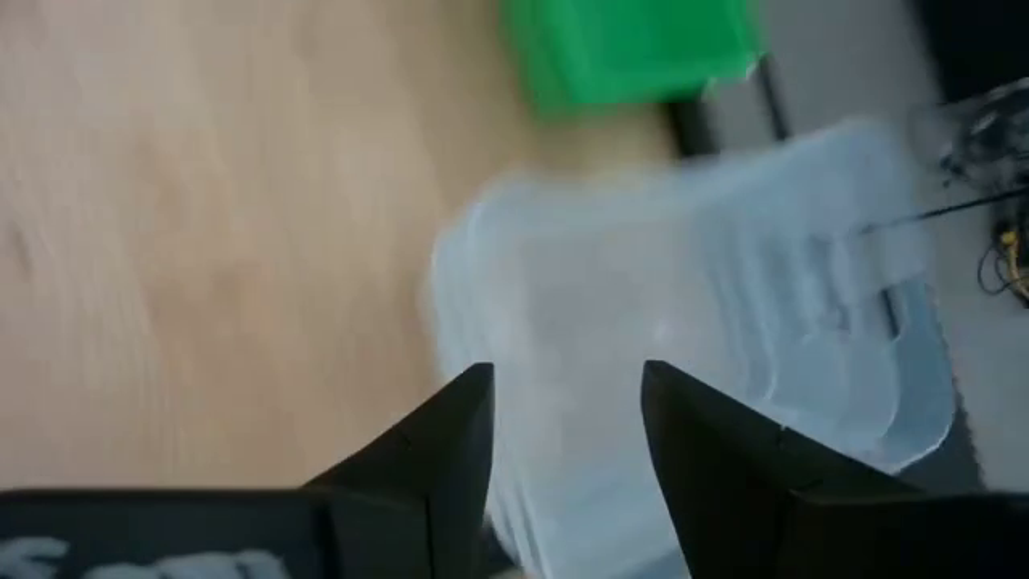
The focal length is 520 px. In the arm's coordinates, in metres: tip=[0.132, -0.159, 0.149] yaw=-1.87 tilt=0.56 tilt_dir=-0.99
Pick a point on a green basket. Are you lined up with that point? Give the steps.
Green basket: at (608, 50)
Going straight down, the gripper lands at: (418, 350)
Error right in the picture ≈ 0.104 m
Error up in the picture ≈ 0.167 m
Picture right, in the arm's axes = (cos(yaw), sin(yaw)) = (cos(-1.87), sin(-1.87)) = (-0.295, -0.956)
Picture up, in the arm's axes = (-sin(yaw), cos(yaw)) = (0.956, -0.295)
Move = error right × picture right + error up × picture up = 0.104 × (-0.295, -0.956) + 0.167 × (0.956, -0.295) = (0.129, -0.149) m
Goal = tip + move = (0.132, -0.159) + (0.129, -0.149) = (0.261, -0.308) m
Length of the move = √(0.129² + (-0.149)²) = 0.197 m
Lined up (within 0.02 m)? 0.197 ≥ 0.02, so no
